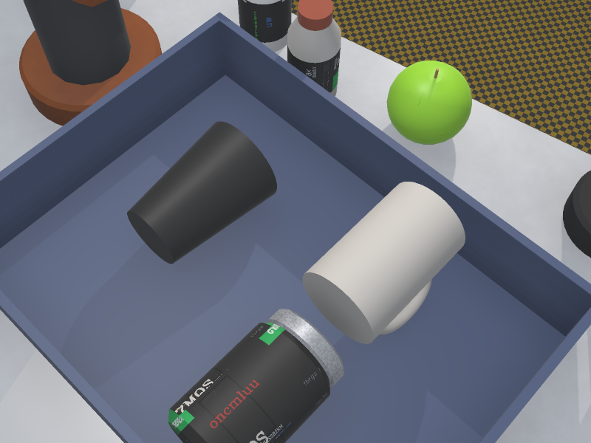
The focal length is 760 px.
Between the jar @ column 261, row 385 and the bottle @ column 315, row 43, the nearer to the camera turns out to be the jar.
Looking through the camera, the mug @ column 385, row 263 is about 0.522 metres away.
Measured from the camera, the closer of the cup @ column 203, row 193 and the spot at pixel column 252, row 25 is the cup @ column 203, row 193.
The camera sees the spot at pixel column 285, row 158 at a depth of 0.682 metres.
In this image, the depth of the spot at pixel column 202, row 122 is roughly 0.701 metres.
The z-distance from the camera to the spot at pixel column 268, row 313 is 0.607 metres.
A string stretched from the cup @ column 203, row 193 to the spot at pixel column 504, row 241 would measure 0.232 metres.
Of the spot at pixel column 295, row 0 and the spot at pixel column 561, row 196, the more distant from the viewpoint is the spot at pixel column 295, row 0.
